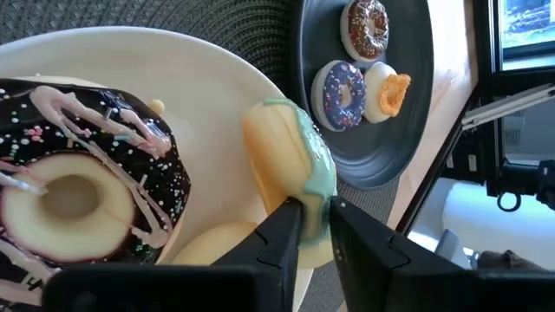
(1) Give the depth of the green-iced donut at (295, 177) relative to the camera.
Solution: 4 inches
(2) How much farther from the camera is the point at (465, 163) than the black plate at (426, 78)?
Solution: 14 inches
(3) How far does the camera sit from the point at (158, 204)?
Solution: 4 inches
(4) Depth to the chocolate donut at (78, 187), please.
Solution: 4 inches
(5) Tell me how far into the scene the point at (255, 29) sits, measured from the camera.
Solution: 7 inches
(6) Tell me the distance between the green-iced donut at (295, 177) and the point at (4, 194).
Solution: 3 inches
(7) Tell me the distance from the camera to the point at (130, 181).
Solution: 4 inches
